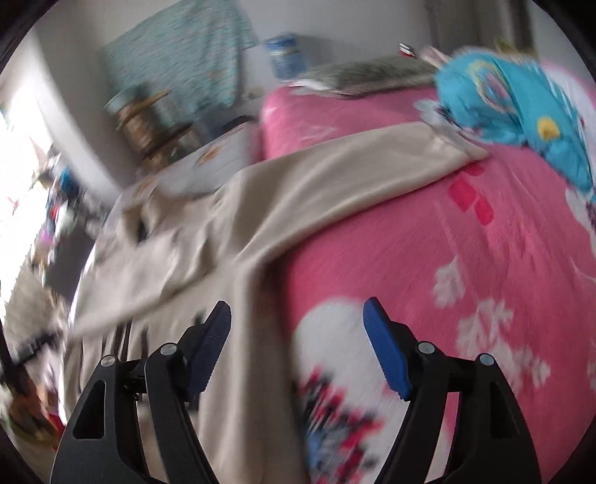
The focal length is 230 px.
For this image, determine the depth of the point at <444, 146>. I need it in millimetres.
About 266 millimetres.
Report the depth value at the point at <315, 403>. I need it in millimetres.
Somewhere near 160 millimetres.
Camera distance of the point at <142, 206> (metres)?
It's 0.427 metres away.
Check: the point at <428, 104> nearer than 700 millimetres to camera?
yes
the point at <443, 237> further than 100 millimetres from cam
yes
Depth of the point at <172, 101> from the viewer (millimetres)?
I'd estimate 1481 millimetres.
